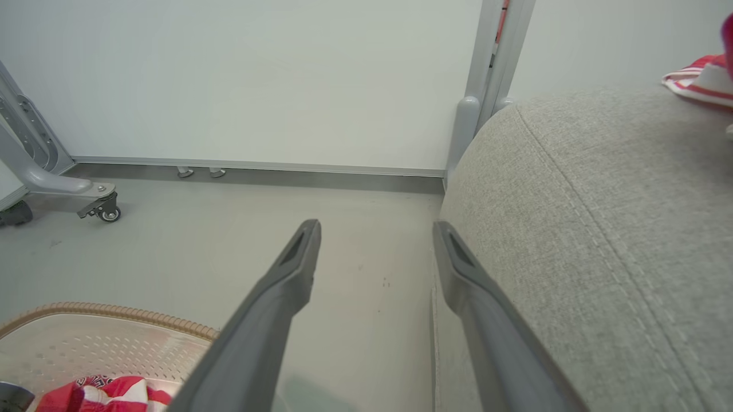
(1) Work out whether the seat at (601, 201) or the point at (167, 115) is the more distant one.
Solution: point at (167, 115)
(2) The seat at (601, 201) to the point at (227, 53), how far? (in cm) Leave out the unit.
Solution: 57.6
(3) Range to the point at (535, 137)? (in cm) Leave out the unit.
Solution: 19.5
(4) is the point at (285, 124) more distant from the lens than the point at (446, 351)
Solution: yes
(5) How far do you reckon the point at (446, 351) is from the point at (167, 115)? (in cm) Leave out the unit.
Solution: 67.7
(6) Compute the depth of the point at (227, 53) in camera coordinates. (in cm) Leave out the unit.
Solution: 49.0
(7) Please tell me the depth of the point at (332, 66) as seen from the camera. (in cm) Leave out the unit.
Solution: 49.1
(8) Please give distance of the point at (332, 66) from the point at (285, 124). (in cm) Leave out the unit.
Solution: 15.5
